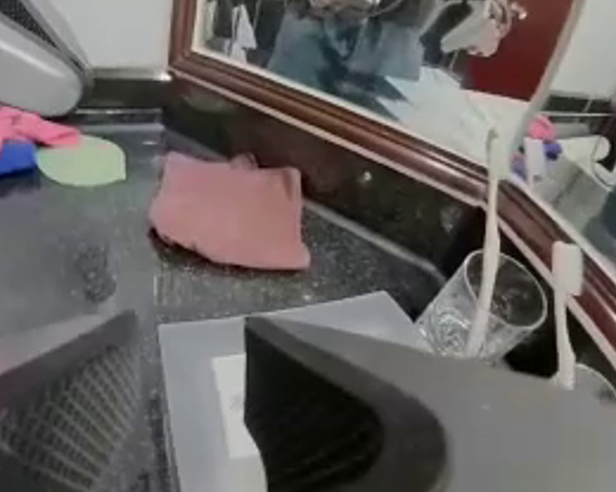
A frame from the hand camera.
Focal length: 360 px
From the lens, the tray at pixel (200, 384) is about 22.5 centimetres away.
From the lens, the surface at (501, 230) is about 32.7 centimetres away.
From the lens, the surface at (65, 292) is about 26.6 centimetres away.
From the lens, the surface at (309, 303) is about 34.7 centimetres away.
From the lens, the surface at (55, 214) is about 30.8 centimetres away.
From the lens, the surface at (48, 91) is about 10.2 centimetres away.
